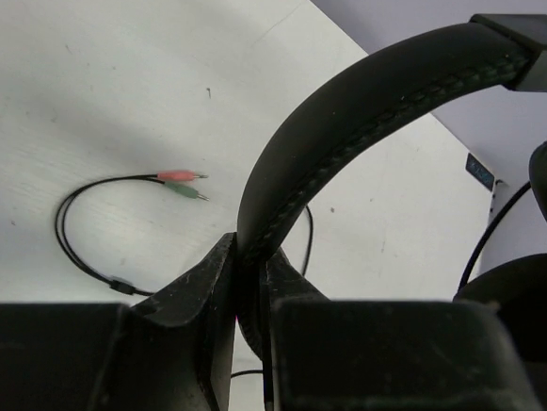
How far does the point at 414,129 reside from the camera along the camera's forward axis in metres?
0.56

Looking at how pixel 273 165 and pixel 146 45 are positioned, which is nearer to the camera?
pixel 273 165

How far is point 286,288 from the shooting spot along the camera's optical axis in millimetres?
91

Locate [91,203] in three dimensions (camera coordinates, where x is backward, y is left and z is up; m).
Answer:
(-0.300, 0.150, 0.002)

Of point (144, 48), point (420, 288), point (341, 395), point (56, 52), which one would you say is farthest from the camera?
point (420, 288)

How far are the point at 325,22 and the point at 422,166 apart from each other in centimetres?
26.5

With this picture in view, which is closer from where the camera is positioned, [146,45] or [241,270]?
[241,270]

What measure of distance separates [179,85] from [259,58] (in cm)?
9.9

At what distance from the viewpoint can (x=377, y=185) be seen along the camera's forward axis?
20.17 inches

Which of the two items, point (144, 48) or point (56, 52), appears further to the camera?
point (144, 48)

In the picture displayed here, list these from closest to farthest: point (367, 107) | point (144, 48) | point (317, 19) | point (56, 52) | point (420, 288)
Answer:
point (367, 107) → point (56, 52) → point (144, 48) → point (317, 19) → point (420, 288)

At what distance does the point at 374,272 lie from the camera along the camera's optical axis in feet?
1.69

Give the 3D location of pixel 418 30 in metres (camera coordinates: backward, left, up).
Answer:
(-0.428, -0.169, 0.203)

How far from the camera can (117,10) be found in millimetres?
307

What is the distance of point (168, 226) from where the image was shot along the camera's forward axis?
33.9 cm

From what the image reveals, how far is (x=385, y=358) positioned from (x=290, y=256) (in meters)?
0.40

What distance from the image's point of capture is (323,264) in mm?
457

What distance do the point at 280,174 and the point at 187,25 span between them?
11.93 inches

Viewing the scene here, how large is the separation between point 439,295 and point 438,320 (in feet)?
2.13

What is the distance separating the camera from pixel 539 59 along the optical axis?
0.282 ft

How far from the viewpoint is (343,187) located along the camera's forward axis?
474mm

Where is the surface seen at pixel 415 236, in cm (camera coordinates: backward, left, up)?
(-56.9, -21.7, -4.7)

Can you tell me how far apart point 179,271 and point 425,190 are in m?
0.41
